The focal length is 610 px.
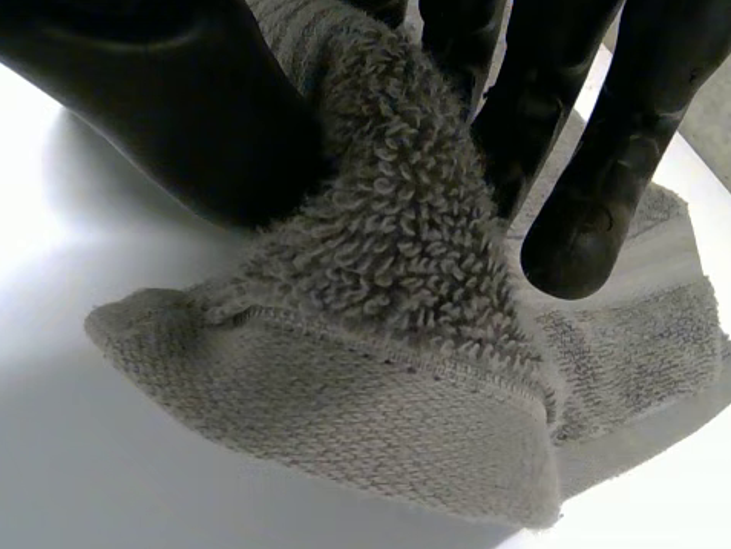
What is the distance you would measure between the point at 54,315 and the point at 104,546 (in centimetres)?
7.9

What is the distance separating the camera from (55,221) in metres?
0.23

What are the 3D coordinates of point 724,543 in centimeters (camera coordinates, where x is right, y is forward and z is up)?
(17.0, 27.4, -12.7)

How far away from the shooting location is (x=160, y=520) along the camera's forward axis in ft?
0.60

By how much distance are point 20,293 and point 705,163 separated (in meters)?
0.64

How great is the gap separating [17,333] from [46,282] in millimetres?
22

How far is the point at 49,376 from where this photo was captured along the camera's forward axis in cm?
19.5

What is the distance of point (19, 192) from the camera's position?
233mm

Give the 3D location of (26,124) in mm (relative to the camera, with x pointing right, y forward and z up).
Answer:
(-140, 254, 62)

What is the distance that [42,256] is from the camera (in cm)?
21.9

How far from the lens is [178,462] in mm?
195

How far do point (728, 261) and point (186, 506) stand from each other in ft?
1.54

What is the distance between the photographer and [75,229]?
0.23 m

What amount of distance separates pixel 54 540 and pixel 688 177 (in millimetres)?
591

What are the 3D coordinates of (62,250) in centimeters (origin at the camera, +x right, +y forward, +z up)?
(-11.1, 22.3, 0.9)

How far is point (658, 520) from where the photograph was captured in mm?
262

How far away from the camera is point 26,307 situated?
20.6 centimetres

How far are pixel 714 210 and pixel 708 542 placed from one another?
0.38 m
